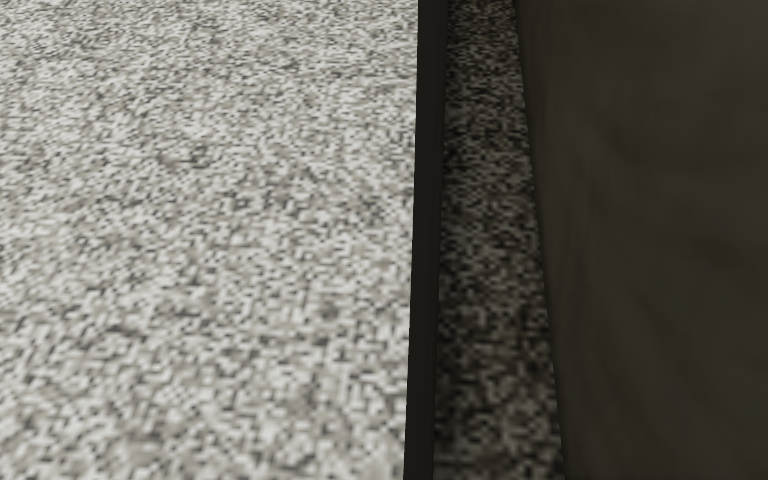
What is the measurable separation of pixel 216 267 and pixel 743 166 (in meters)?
0.550

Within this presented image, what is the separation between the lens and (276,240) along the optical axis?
2.369ft

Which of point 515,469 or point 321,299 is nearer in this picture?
point 515,469

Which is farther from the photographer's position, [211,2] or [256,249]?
[211,2]

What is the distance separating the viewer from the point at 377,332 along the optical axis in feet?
2.080

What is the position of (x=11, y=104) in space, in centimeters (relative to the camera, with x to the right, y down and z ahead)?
(-49.0, -17.8, 91.9)

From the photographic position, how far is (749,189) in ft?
0.743

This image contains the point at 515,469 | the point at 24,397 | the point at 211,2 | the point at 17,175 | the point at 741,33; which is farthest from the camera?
the point at 211,2

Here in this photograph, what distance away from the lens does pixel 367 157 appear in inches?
32.01

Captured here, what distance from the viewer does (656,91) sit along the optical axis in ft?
1.083

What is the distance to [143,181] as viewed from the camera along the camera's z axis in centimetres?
79.7

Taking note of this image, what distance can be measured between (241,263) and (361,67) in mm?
377

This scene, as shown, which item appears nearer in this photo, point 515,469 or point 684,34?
point 684,34

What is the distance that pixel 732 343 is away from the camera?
0.774 feet

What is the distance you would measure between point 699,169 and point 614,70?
0.161m

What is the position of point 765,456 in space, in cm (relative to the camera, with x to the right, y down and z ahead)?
(11.5, 6.5, 21.0)

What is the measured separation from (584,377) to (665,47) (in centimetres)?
23.7

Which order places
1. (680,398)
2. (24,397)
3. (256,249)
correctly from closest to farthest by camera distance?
(680,398), (24,397), (256,249)

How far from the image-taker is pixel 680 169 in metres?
0.293

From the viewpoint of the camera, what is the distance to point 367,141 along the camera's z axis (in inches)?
32.86

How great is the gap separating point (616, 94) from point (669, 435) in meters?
0.202

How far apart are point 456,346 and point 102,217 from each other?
412 millimetres

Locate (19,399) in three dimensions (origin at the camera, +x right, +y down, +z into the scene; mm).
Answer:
(-312, 137, 597)
